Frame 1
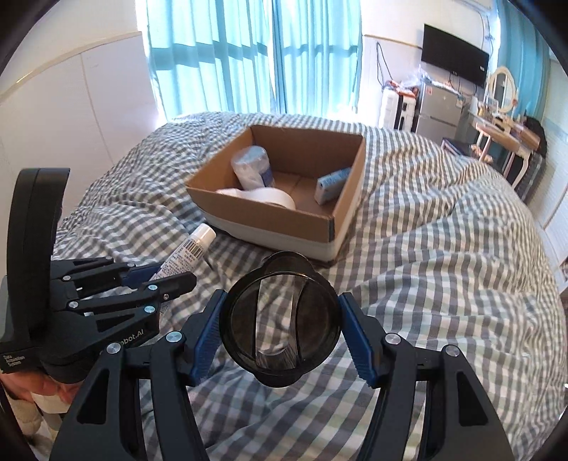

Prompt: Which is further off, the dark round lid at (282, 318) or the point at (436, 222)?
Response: point at (436, 222)

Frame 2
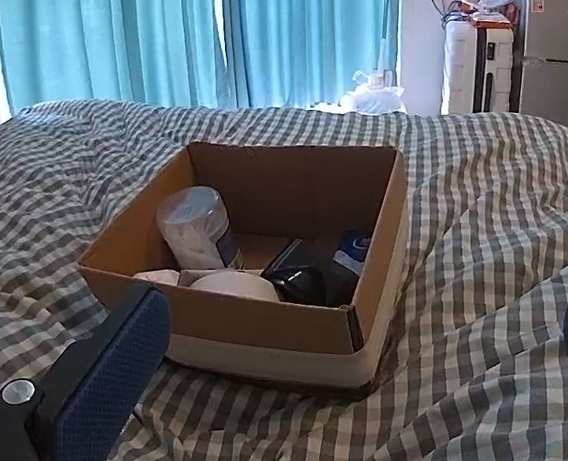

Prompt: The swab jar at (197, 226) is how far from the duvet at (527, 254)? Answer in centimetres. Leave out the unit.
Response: 29.3

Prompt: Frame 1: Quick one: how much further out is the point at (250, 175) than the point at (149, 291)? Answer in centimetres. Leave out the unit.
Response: 22.5

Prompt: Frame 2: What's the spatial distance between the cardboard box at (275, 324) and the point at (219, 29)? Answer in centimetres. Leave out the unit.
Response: 236.1

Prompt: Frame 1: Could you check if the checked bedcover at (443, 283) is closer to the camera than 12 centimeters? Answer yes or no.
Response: no

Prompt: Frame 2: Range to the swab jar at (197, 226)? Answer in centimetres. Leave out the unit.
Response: 42.1

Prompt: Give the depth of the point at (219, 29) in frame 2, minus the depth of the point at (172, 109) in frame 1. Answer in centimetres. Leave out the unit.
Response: 138.3

